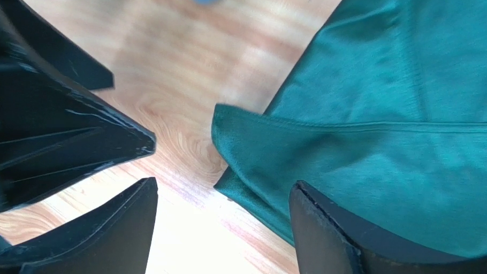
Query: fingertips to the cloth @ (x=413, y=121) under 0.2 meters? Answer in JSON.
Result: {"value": true}
